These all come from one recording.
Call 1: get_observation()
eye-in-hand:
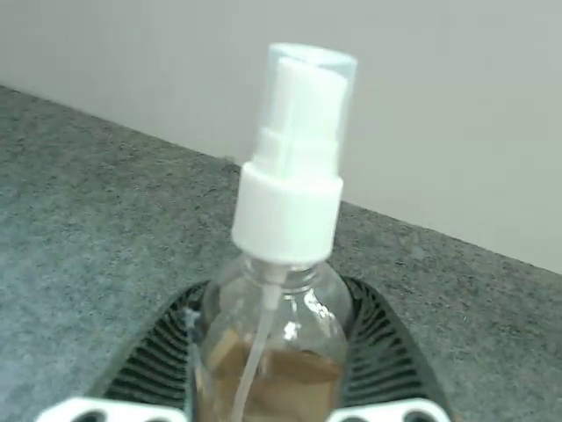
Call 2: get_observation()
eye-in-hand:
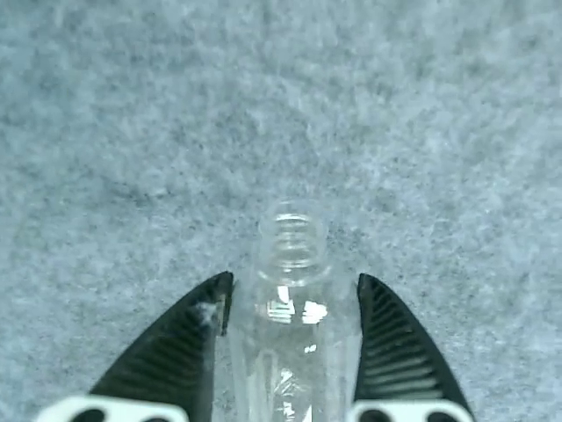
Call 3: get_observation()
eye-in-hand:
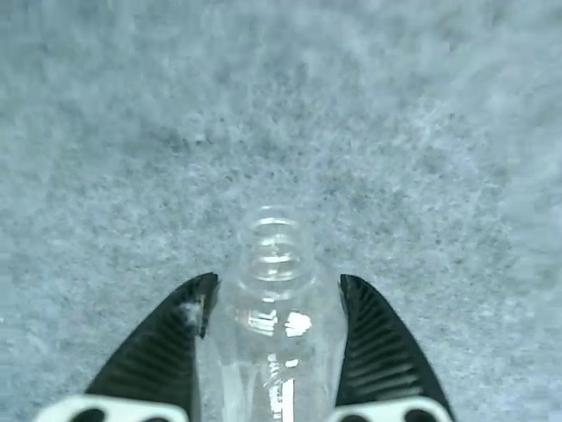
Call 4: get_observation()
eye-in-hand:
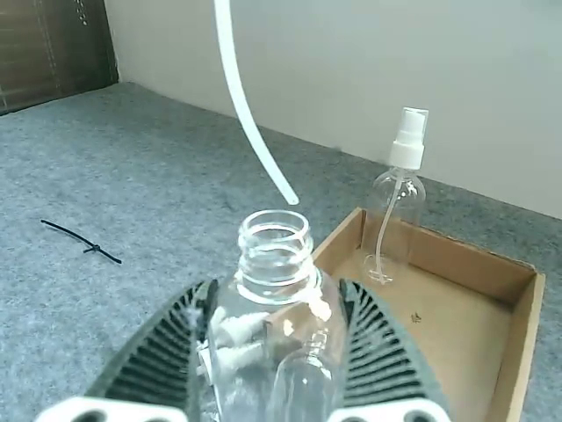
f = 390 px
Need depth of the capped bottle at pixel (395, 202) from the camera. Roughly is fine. 296 millimetres from the camera.
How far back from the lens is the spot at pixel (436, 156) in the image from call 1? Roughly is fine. It's roughly 252 millimetres from the lens.
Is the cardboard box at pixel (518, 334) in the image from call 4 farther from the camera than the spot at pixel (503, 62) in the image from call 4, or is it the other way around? The spot at pixel (503, 62) in the image from call 4 is further away.
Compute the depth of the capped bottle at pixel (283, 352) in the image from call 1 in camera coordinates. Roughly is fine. 96 millimetres from the camera.
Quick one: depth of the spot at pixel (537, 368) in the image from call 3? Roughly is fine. About 160 millimetres from the camera.
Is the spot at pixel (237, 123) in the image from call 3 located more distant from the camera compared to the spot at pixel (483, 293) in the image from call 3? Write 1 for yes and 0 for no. 0
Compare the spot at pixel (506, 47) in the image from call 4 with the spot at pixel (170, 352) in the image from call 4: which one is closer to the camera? The nearer one is the spot at pixel (170, 352) in the image from call 4.
